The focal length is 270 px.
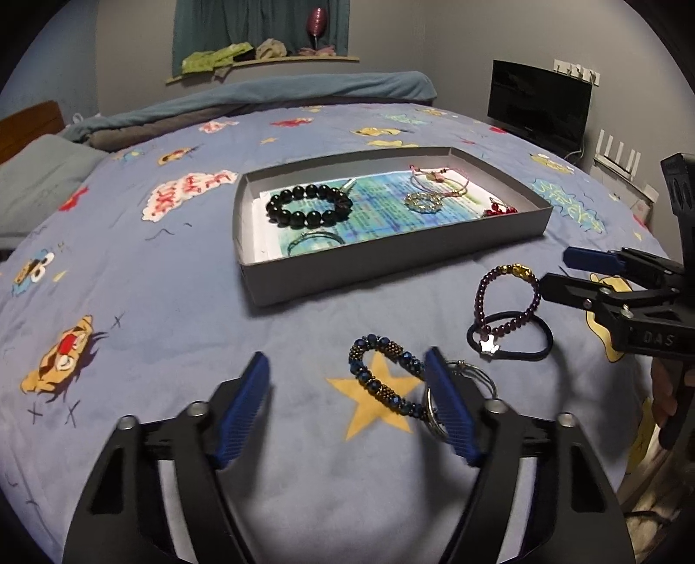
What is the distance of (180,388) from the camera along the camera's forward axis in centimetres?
12.0

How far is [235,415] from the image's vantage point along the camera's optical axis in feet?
0.237

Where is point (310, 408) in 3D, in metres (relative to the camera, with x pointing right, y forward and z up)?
(-0.018, 0.123, -0.060)

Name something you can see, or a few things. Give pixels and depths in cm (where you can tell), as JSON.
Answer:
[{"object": "grey tray", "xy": [391, 256], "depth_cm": 17.6}, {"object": "dark screen", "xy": [539, 109], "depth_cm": 96.9}, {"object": "purple bead bracelet", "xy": [532, 300]}, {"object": "silver hoop", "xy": [478, 373]}, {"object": "black hair tie", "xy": [511, 354]}, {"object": "blue beaded bracelet", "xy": [382, 378]}]

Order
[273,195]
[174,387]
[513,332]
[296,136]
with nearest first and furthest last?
[174,387] < [513,332] < [273,195] < [296,136]

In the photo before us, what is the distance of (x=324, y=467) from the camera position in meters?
0.104

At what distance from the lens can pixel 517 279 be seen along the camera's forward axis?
18.0cm

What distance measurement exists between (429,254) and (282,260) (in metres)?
0.104

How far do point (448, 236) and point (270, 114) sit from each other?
3.109 feet

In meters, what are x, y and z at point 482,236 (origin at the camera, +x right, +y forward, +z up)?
(0.109, 0.193, 0.041)

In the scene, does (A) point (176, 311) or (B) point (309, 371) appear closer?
(B) point (309, 371)

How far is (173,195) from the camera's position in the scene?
31.2 centimetres

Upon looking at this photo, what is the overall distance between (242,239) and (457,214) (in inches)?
8.20

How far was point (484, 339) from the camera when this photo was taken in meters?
0.147

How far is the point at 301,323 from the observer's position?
0.160 metres

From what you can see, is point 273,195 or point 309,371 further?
point 273,195

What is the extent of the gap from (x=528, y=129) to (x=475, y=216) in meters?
1.535

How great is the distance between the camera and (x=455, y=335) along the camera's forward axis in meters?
0.153
